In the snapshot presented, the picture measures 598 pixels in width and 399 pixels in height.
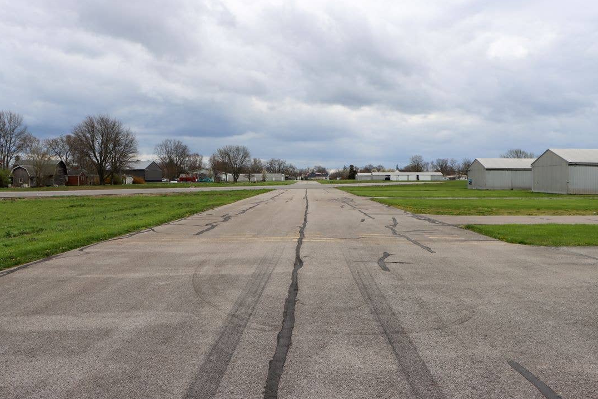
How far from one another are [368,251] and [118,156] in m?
75.1

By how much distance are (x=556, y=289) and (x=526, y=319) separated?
193cm

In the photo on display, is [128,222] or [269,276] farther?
[128,222]

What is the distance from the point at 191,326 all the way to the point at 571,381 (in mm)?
3748

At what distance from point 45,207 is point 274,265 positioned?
2169cm

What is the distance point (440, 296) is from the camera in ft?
20.2

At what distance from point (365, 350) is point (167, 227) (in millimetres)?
12005

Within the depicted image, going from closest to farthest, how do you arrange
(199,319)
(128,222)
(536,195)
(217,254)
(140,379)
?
(140,379)
(199,319)
(217,254)
(128,222)
(536,195)

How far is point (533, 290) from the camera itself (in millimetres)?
6527

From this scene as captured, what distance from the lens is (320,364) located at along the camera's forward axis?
152 inches

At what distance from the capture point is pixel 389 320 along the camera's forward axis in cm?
503

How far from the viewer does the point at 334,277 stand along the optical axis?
23.7 feet

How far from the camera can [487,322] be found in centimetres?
506

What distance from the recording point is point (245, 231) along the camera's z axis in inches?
533

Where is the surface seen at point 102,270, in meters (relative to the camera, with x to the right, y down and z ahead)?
(-3.77, 1.37, 7.85)

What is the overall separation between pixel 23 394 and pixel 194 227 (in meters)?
11.7

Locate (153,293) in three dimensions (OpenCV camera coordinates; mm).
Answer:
(-2214, 1425, 6231)

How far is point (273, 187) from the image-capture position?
232 feet

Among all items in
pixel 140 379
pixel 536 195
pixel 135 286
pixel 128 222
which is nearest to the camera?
pixel 140 379

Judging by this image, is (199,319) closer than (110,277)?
Yes

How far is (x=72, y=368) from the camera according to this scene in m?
3.75

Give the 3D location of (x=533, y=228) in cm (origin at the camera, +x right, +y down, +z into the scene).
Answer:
(779, 96, 1402)
